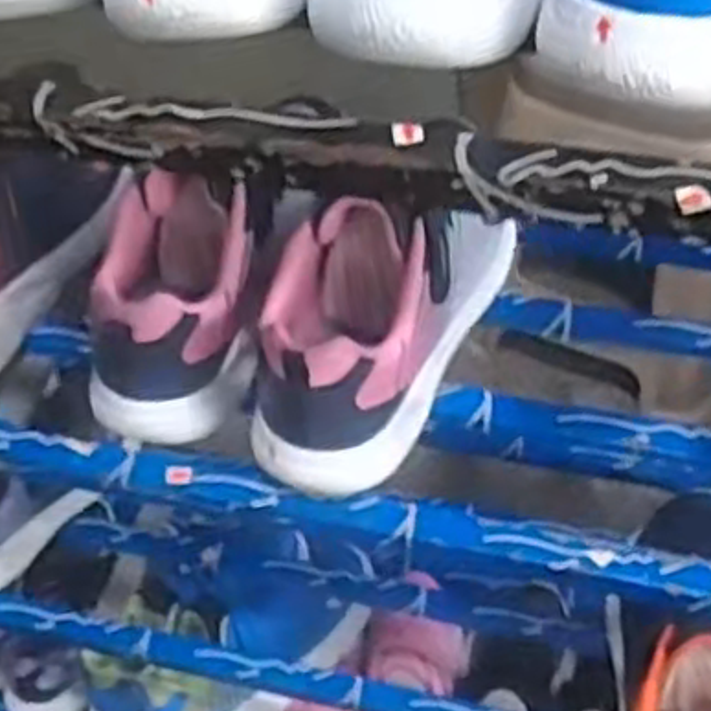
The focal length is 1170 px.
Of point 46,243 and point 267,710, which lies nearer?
point 46,243

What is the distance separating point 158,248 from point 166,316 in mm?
93

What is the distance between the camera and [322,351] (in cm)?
56.3

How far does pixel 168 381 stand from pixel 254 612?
39.6 centimetres

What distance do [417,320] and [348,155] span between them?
7.41 inches

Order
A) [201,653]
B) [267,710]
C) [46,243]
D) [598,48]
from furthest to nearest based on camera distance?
[267,710], [201,653], [46,243], [598,48]

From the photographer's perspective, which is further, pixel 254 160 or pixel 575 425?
pixel 575 425

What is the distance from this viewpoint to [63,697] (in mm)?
1014

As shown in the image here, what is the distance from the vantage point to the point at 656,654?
2.289 feet

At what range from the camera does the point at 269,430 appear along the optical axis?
1.958ft

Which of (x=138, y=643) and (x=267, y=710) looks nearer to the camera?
(x=138, y=643)

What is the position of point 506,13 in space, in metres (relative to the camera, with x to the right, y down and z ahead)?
(0.053, -0.119, 0.416)

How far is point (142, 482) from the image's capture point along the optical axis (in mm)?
625

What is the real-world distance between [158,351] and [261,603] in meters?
0.408

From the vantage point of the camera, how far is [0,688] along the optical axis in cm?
101.7

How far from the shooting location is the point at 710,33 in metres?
0.384

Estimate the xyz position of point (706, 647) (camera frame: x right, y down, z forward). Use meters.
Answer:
(0.215, 0.179, 0.705)

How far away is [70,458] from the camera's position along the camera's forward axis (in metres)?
0.639

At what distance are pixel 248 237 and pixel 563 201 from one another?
25.3cm

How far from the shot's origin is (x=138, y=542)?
2.890 feet

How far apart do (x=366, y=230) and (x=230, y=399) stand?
4.54 inches

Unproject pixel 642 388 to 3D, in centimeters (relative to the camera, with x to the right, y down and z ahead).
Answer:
(38.3, 4.5, 156.0)

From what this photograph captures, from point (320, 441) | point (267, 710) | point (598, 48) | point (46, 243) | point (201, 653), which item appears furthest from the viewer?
point (267, 710)
